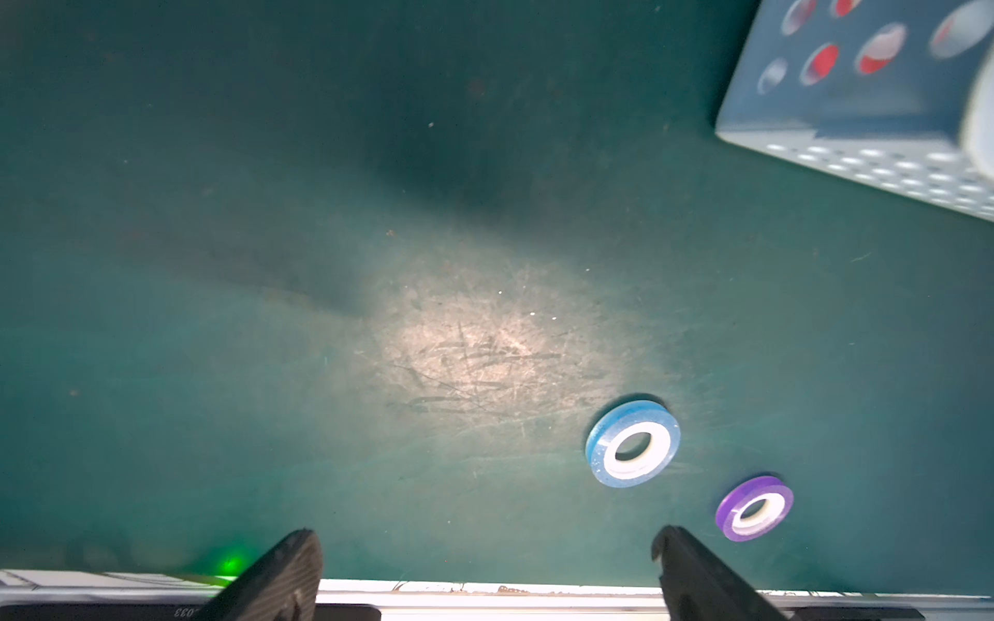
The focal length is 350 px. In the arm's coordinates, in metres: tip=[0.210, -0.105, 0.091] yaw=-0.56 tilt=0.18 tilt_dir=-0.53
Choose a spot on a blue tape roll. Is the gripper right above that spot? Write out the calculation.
Blue tape roll: at (637, 417)
Where the gripper would land: (462, 365)
Offset right in the picture ≈ 0.094 m
Offset up in the picture ≈ -0.038 m
Picture right, in the arm's axes = (cos(yaw), sin(yaw)) = (cos(-0.56), sin(-0.56)) = (0.847, -0.531)
Picture up, in the arm's axes = (-sin(yaw), cos(yaw)) = (0.531, 0.847)
Move = offset right * picture right + offset up * picture up = 0.094 * (0.847, -0.531) + (-0.038) * (0.531, 0.847) = (0.059, -0.082) m
Goal = tip + move = (0.210, -0.105) + (0.059, -0.082) = (0.269, -0.187) m
Distance to move = sqrt(0.059^2 + (-0.082)^2) = 0.101 m
Lined up (within 0.02 m)? 0.101 >= 0.02, so no
